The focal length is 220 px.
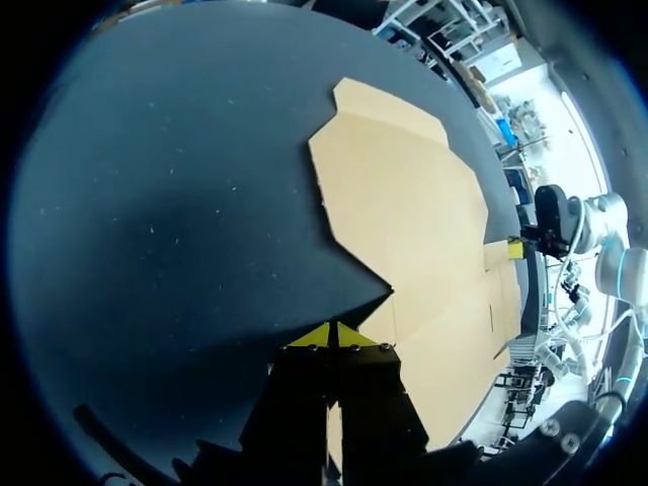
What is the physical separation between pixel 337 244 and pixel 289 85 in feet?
0.43

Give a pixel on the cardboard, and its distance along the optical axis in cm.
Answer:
(415, 213), 16.6 cm

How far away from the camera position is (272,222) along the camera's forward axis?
0.10m

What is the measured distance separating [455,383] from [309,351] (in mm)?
196

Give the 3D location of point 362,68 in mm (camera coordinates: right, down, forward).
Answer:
(36, -219, 186)

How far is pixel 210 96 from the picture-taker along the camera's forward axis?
9.5cm

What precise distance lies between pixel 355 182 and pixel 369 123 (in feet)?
0.23

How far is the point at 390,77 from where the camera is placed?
214 mm

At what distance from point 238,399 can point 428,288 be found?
155mm

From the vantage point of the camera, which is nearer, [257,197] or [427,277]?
[257,197]

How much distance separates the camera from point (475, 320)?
0.664 feet

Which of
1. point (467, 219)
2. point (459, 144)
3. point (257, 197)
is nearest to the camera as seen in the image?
point (257, 197)

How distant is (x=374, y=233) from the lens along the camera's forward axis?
13.8 cm

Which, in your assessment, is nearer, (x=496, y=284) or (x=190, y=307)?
(x=190, y=307)

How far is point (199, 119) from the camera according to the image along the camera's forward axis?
0.298ft

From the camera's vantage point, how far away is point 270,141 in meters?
0.11

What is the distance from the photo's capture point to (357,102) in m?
0.16

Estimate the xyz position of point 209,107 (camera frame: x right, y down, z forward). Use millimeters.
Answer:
(-77, -89, 94)
